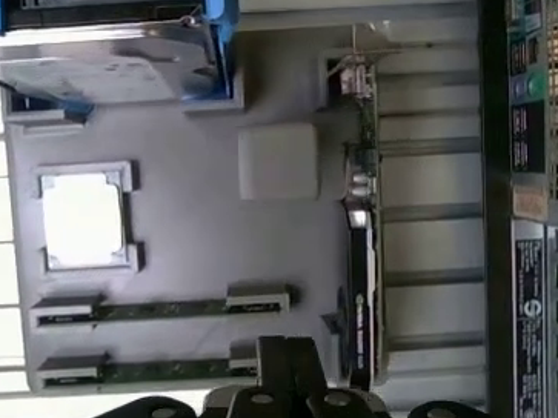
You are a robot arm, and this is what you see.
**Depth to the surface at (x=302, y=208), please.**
Roughly 14.0 inches.

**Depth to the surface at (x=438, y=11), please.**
Roughly 14.2 inches.

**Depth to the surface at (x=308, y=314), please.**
Roughly 14.2 inches.

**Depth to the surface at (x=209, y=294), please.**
Roughly 14.0 inches.

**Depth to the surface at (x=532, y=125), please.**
Roughly 12.9 inches.

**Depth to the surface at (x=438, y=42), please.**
Roughly 14.2 inches.

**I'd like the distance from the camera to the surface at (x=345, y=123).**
Roughly 13.6 inches.

